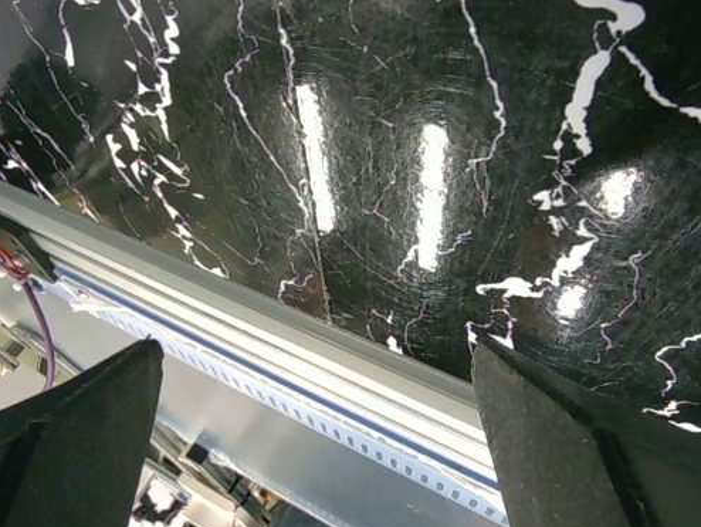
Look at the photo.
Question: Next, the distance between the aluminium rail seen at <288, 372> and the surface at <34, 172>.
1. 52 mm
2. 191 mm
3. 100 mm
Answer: 2

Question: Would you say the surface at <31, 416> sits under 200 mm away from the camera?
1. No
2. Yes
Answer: 2

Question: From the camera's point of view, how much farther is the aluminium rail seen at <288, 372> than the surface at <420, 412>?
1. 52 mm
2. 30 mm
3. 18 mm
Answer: 1

